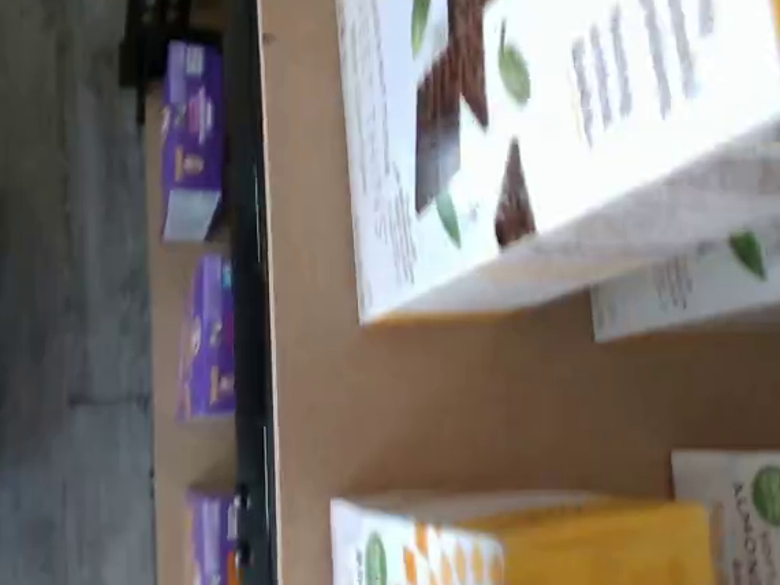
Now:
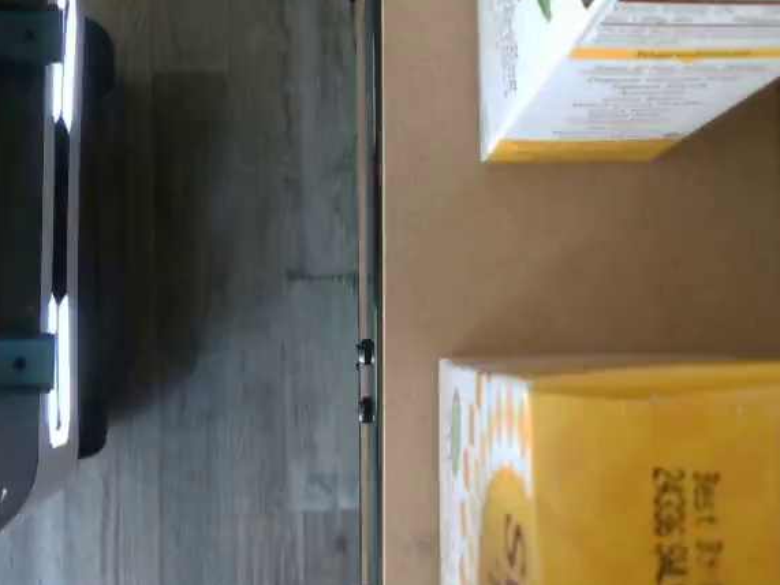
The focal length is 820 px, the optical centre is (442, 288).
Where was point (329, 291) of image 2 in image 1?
[116, 415]
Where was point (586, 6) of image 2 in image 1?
[502, 249]
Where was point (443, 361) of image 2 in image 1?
[336, 502]
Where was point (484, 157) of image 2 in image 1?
[364, 320]
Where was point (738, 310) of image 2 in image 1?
[568, 438]
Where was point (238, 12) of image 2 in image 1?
[14, 130]
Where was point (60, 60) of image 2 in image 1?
out of view
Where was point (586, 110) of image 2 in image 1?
[467, 295]
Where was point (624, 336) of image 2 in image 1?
[484, 467]
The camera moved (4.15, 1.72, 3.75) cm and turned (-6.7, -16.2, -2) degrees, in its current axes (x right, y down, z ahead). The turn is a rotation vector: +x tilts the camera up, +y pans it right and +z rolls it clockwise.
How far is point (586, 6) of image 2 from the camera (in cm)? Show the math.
Match in image 1: (502, 249)
Lens distortion: small
Corrected for the turn = (502, 249) rotated by (6.7, 16.2, 2) degrees = (753, 152)
Parallax in x = 753 − 586 = 167 px
Pixels from centre = 753 − 442 = 311 px
Depth = (focal length × move right − pixels from centre × move ahead) / parallax = (820 × 4.15 − 311 × 3.75) / 167 = (3403 − 1166.25) / 167 = 2236.75 / 167 = 13.4 cm
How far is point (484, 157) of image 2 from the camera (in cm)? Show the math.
Match in image 1: (364, 320)
Lens distortion: small
Corrected for the turn = (364, 320) rotated by (6.7, 16.2, 2) degrees = (599, 224)
Parallax in x = 599 − 484 = 115 px
Pixels from centre = 599 − 442 = 157 px
Depth = (focal length × move right − pixels from centre × move ahead) / parallax = (820 × 4.15 − 157 × 3.75) / 115 = (3403 − 588.75) / 115 = 2814.25 / 115 = 24.5 cm
